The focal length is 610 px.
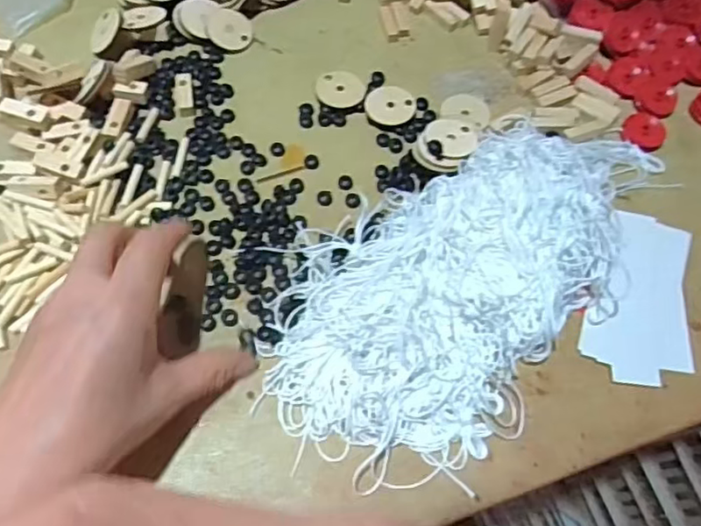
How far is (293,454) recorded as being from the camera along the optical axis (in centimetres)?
32.4

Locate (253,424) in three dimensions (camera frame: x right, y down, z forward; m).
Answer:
(-0.052, 0.087, 0.330)

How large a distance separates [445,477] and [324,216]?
17.0cm

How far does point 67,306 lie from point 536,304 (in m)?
0.238

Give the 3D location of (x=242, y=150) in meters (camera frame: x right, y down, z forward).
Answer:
(-0.073, -0.075, 0.409)

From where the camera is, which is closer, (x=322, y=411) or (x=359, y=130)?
(x=322, y=411)

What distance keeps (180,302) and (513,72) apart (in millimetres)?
285

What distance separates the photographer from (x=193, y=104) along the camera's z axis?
41.7 centimetres

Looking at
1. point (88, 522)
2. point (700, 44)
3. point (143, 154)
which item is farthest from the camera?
point (700, 44)

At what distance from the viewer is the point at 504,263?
345 mm

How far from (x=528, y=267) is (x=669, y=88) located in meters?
0.200

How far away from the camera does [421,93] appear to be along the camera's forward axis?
43.6 cm

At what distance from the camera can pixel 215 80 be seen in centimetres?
43.2

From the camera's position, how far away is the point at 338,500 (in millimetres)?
312

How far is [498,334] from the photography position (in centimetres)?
33.8

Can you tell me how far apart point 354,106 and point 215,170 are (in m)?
0.106

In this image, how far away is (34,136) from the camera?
1.288ft

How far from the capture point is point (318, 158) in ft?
1.339

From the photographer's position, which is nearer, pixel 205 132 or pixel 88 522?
pixel 88 522

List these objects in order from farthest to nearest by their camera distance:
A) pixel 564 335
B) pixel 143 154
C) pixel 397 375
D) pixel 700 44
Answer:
1. pixel 700 44
2. pixel 143 154
3. pixel 564 335
4. pixel 397 375

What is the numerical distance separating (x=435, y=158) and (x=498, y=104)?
0.080m

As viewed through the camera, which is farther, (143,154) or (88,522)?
(143,154)

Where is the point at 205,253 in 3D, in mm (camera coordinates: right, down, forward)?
(-89, -6, 374)
